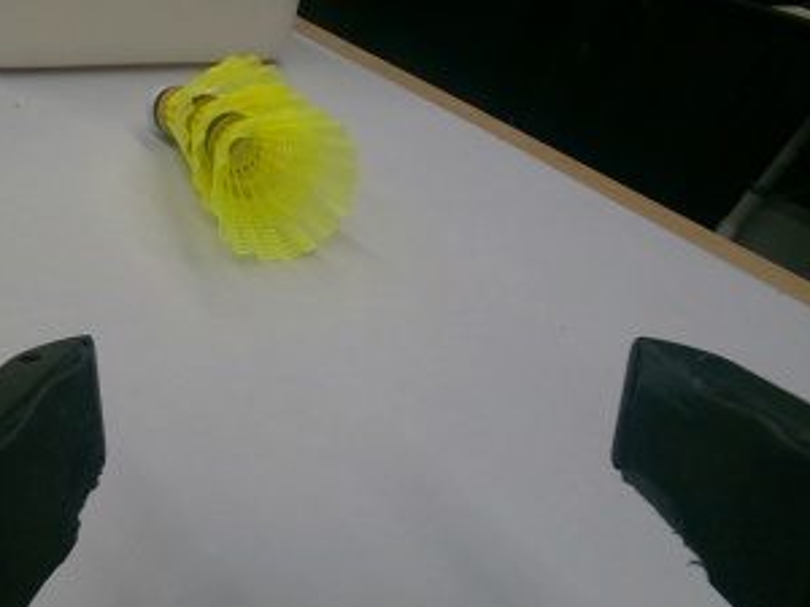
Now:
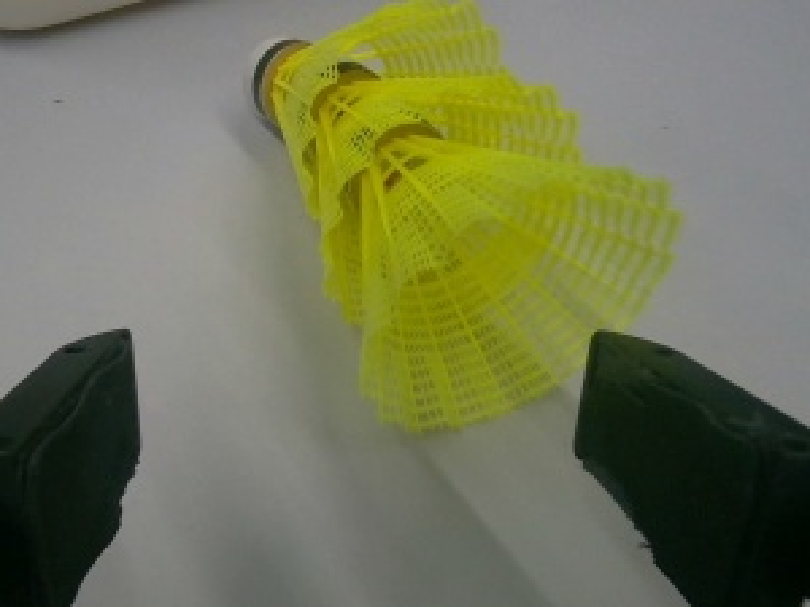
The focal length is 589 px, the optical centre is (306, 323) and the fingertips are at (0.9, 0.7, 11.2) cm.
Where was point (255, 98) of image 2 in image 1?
[155, 120]
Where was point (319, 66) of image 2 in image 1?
[188, 98]
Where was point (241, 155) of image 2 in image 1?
[146, 152]
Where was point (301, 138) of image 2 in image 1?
[184, 139]
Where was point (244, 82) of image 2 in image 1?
[148, 117]
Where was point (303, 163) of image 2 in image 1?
[187, 152]
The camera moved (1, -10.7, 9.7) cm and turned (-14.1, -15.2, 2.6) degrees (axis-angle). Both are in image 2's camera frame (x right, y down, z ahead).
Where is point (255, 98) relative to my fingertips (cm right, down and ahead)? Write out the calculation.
In image 1: (155, 120)
Lens distortion: small
Corrected for the turn = (155, 120) rotated by (14.1, 15.2, -2.6) degrees = (293, -46)
Disparity in y = -46 − 98 = -144 px
Pixels from centre = -46 − 323 = -369 px
Depth = (focal length × move down − pixels from centre × move ahead) / disparity = (589 × (-10.7) − (-369) × 9.7) / (-144) = (-6302.3 − (-3579.3)) / (-144) = -2723 / (-144) = 18.9 cm
Right of the camera = (x − centre x) × depth / focal length = (255 − 306) × 18.9 / 589 = -1.6 cm
Down from the camera = (y − centre y) × depth / focal length = (98 − 323) × 18.9 / 589 = -7.2 cm
From the fingertips = (right, down, depth) − fingertips = (-1.6, -7.2, 18.9) − (0.9, 0.7, 11.2) = (-2.5, -7.9, 7.7) cm
Between the fingers? no
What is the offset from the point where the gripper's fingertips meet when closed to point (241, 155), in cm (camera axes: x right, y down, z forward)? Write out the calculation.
In image 1: (146, 152)
Lens distortion: small
Corrected for the turn = (146, 152) rotated by (14.1, 15.2, -2.6) degrees = (287, -6)
Disparity in y = -6 − 155 = -161 px
Pixels from centre = -6 − 323 = -329 px
Depth = (focal length × move down − pixels from centre × move ahead) / disparity = (589 × (-10.7) − (-329) × 9.7) / (-161) = (-6302.3 − (-3191.3)) / (-161) = -3111 / (-161) = 19.3 cm
Right of the camera = (x − centre x) × depth / focal length = (241 − 306) × 19.3 / 589 = -2.1 cm
Down from the camera = (y − centre y) × depth / focal length = (155 − 323) × 19.3 / 589 = -5.5 cm
From the fingertips = (right, down, depth) − fingertips = (-2.1, -5.5, 19.3) − (0.9, 0.7, 11.2) = (-3.0, -6.2, 8.1) cm
Between the fingers? no
